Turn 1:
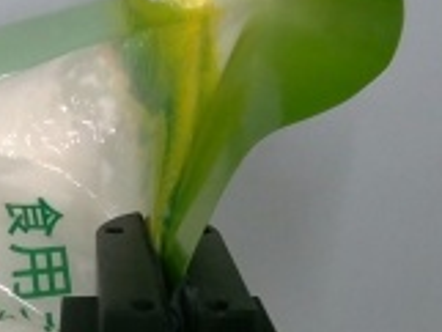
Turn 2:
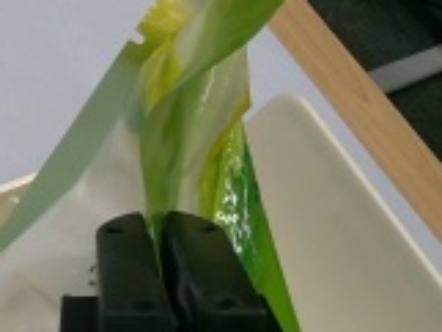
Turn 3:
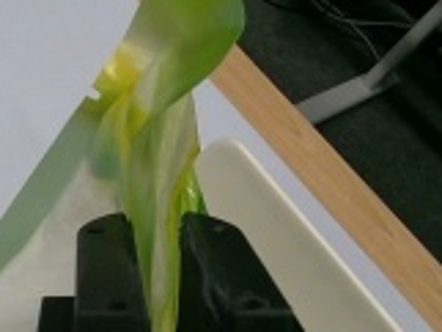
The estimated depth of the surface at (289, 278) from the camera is 24 centimetres.
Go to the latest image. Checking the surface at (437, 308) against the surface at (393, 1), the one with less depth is the surface at (437, 308).
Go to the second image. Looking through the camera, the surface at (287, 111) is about 24 centimetres away.
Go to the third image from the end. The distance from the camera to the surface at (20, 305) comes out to 13 centimetres.
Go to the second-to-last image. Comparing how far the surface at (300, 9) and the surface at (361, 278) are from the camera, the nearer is the surface at (361, 278).
